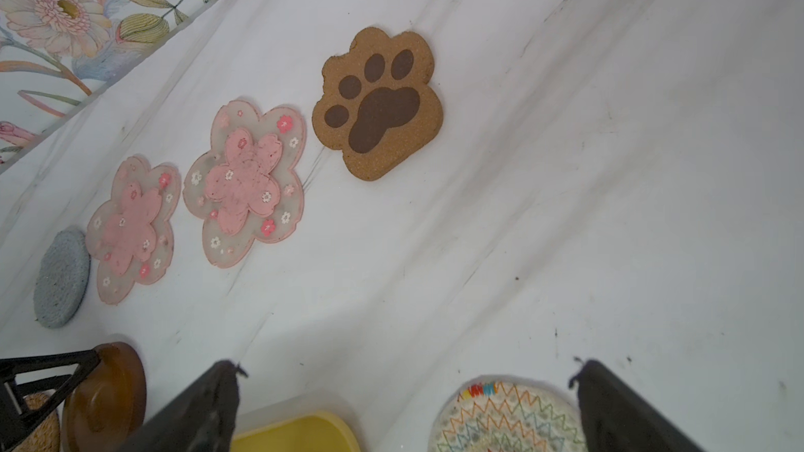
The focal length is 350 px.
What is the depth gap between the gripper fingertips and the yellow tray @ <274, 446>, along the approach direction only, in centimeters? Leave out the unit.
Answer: 8.7
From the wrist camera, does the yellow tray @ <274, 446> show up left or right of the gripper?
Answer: left
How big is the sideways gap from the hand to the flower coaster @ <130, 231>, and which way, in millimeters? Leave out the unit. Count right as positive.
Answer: -300
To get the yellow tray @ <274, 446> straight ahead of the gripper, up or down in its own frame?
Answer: down
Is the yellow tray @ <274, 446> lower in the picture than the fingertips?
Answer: Yes.
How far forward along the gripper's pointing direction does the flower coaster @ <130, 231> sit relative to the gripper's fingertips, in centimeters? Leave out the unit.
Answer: 26.3
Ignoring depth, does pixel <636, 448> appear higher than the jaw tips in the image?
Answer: No.
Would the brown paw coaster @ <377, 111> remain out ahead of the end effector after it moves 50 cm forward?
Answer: No.
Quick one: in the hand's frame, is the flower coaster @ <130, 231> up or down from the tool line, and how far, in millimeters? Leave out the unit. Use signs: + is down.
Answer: 131
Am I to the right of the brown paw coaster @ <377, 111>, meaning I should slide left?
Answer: Yes.
